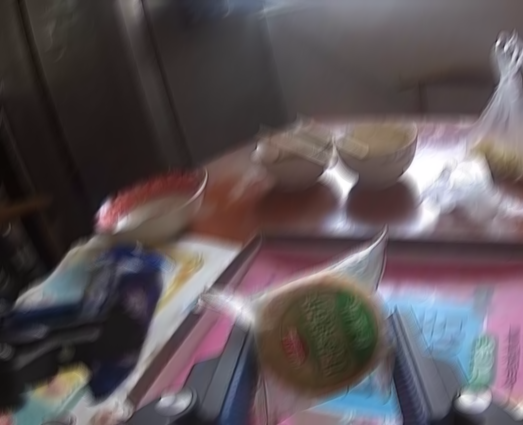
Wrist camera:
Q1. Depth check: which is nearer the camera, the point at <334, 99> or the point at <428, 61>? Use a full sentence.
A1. For the point at <334, 99> versus the point at <428, 61>, closer to the camera is the point at <428, 61>.

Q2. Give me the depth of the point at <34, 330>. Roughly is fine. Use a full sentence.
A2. The point at <34, 330> lies at roughly 136 mm from the camera.

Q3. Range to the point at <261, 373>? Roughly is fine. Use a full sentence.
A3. Measured from the camera, the point at <261, 373> is 102 mm away.

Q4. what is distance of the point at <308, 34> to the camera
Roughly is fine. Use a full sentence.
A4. From the viewpoint of this photo, the point at <308, 34> is 1336 mm away.

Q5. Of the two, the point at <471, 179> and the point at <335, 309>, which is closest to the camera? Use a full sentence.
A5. From the camera's viewpoint, the closer of the point at <471, 179> and the point at <335, 309> is the point at <335, 309>.

